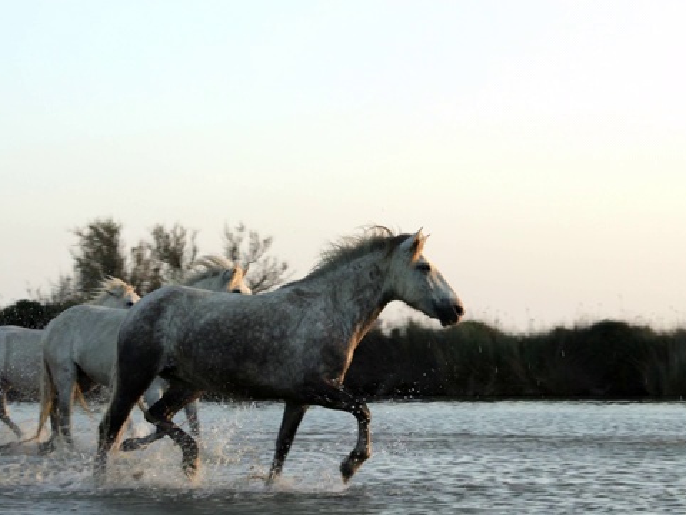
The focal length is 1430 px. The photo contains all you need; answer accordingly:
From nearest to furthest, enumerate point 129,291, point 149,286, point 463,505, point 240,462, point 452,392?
1. point 463,505
2. point 240,462
3. point 129,291
4. point 452,392
5. point 149,286

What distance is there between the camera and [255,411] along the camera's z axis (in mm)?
23717

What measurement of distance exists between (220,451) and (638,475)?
3.91 metres

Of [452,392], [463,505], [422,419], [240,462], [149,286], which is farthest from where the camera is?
[149,286]

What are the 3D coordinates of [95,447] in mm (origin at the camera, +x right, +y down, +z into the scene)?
(-2583, 1972, 14927)

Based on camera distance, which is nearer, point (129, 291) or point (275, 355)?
point (275, 355)

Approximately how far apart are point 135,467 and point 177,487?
646mm

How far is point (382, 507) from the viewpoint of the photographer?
372 inches

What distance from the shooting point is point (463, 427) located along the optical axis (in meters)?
18.0

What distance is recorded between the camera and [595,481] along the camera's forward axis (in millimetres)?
10932

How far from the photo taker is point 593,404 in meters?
22.9

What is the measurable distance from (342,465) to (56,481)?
7.46 feet

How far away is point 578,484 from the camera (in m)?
10.7

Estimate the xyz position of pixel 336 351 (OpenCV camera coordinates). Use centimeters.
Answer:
(-5, 67, 1019)

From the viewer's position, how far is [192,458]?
10.8 metres

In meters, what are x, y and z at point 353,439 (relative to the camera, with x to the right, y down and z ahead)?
(0.12, 2.06, 16.17)

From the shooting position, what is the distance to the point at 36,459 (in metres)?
13.8

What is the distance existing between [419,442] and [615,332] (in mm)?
12402

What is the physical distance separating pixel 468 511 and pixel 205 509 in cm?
171

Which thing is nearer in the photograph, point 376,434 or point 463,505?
point 463,505

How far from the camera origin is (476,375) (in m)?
27.3

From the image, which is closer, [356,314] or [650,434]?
[356,314]

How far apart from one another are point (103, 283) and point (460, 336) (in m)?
12.6
